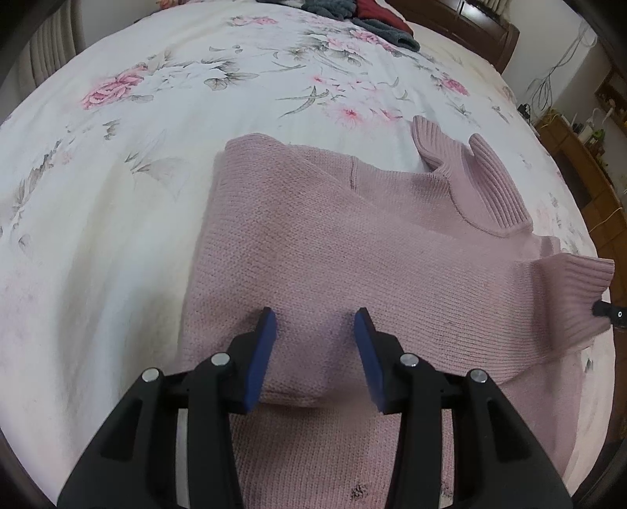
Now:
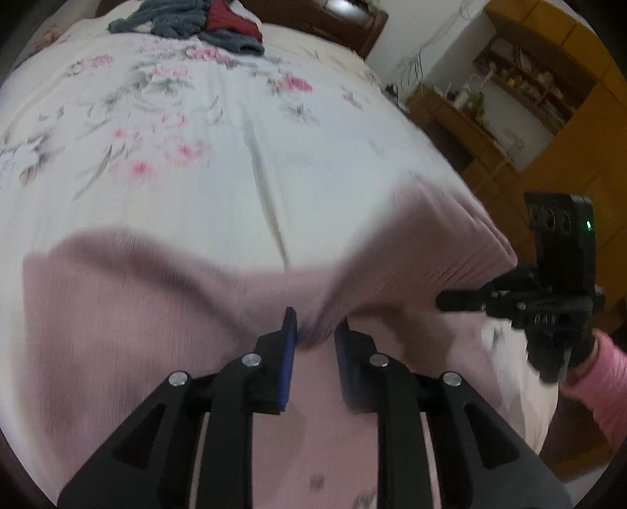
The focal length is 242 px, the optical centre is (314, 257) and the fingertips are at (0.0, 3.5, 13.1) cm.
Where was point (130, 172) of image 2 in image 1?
[341, 113]
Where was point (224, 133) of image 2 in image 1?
[411, 109]
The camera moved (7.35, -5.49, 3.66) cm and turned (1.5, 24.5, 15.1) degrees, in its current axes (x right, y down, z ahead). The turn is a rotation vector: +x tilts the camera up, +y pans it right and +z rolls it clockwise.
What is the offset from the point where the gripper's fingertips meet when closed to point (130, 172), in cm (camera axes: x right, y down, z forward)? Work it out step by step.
Match in image 1: (341, 113)
Lens distortion: too large to triangulate
Estimated depth ~ 17.1 cm
Right of the camera ~ -17.8 cm
Down from the camera ~ -8.2 cm
Offset = (right, down, depth) - fingertips = (-17.8, -8.2, 17.1) - (0.0, 3.5, 13.1) = (-17.8, -11.7, 4.0) cm
Is that point where the fingertips would close? no
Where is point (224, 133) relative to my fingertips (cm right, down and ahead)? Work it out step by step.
Match in image 1: (411, 109)
Lens distortion: too large to triangulate
Estimated depth ~ 27.0 cm
Right of the camera ~ -11.9 cm
Down from the camera ~ -16.3 cm
Offset = (right, down, depth) - fingertips = (-11.9, -16.3, 27.0) - (0.0, 3.5, 13.1) = (-11.9, -19.8, 13.9) cm
Is that point where the fingertips would close? no
